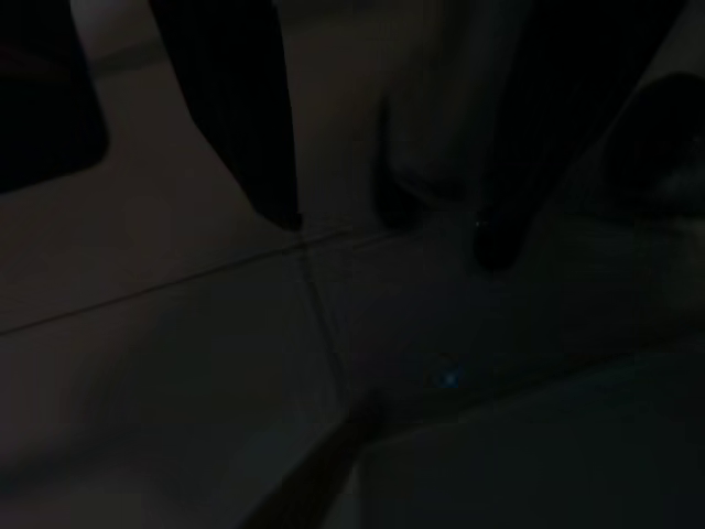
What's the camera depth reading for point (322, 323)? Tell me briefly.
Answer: 70 centimeters or so.
